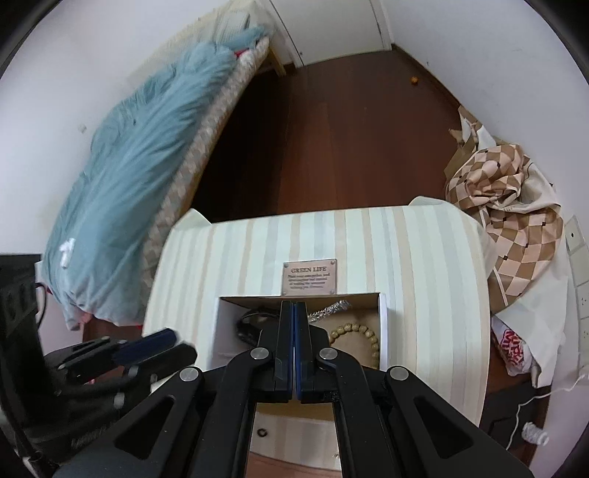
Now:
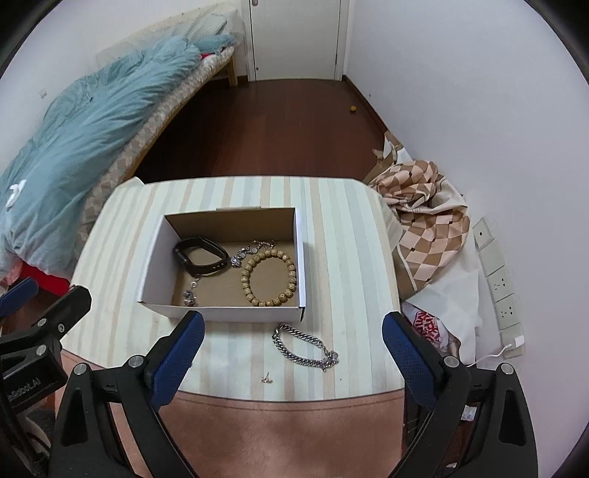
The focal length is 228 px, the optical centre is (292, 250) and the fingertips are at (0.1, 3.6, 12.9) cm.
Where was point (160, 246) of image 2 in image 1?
[221, 327]
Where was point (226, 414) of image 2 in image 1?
[298, 474]
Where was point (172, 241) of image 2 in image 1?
[234, 316]
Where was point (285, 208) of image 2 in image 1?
[368, 293]
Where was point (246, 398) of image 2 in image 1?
[317, 466]
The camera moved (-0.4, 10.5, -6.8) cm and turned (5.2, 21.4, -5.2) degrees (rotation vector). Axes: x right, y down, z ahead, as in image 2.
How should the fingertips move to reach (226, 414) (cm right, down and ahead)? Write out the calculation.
Same point in image 1: (298, 474)
Lens distortion: too large to triangulate
Depth by eye ≈ 20.5 cm
Right of the camera ≈ -7.7 cm
Down from the camera ≈ 19.1 cm
From the fingertips = (right, down, depth) - fingertips = (-7.7, 19.1, 20.5) - (0.1, 3.6, 12.9) = (-7.8, 15.5, 7.6) cm
Between the fingers? no
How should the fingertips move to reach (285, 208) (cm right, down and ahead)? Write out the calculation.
Same point in image 1: (368, 293)
Lens distortion: small
With the camera's turn undone = (368, 293) rotated by (-5.2, -21.4, 5.2) degrees = (276, 315)
Shift in y = 315 - 208 = 107 px
Pixels from centre = 315 - 250 = 65 px
Depth = (focal length × move down - pixels from centre × move ahead) / shift = (228 × 10.5 - 65 × (-6.8)) / 107 = (2394 - (-442)) / 107 = 2836 / 107 = 26.5 cm
Right of the camera = (x - centre x) × depth / focal length = (285 - 292) × 26.5 / 228 = -0.8 cm
Down from the camera = (y - centre y) × depth / focal length = (208 - 250) × 26.5 / 228 = -4.9 cm
From the fingertips = (right, down, depth) - fingertips = (-0.8, -4.9, 26.5) - (0.1, 3.6, 12.9) = (-0.9, -8.5, 13.6) cm
Between the fingers? no
